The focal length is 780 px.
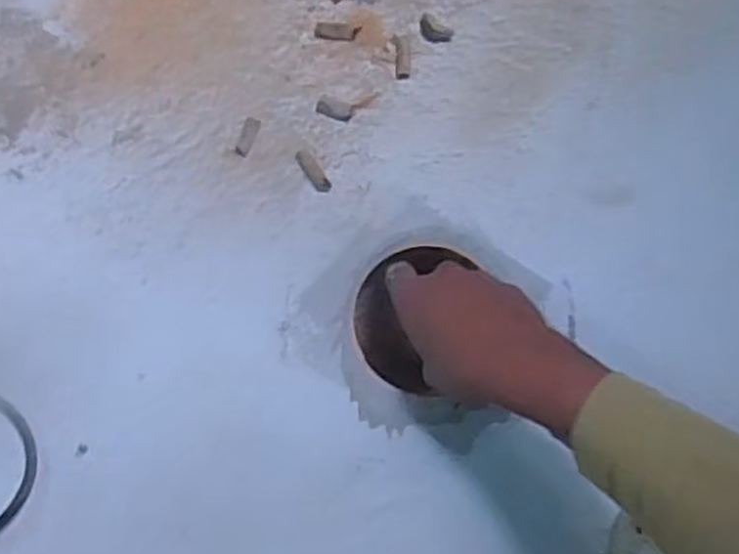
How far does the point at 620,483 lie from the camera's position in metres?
0.386

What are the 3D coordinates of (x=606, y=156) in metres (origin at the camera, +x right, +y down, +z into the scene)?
(0.168, -0.085, 0.555)

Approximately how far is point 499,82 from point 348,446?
273 mm

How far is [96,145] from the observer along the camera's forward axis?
0.528 m

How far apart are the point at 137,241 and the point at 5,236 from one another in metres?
0.085

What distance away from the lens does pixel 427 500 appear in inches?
20.57

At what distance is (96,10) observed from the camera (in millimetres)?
537

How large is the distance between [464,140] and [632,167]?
0.121 meters

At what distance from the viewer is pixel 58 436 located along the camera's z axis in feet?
1.651

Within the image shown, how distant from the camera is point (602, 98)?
55.9 cm

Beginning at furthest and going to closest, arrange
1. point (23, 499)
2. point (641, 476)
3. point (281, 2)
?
point (281, 2)
point (23, 499)
point (641, 476)

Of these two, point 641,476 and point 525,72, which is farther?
point 525,72

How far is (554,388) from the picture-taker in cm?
41.9

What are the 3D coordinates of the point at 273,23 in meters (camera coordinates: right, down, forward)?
(-0.067, -0.176, 0.546)

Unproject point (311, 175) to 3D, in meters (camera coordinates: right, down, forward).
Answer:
(-0.039, -0.069, 0.532)

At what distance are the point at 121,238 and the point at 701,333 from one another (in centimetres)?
40.3

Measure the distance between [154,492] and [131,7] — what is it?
32.6cm

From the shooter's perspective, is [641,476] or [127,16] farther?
[127,16]

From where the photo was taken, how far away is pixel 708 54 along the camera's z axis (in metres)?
0.564

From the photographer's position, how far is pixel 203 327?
20.49 inches

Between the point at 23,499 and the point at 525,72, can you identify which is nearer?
the point at 23,499

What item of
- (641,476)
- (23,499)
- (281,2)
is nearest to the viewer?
(641,476)
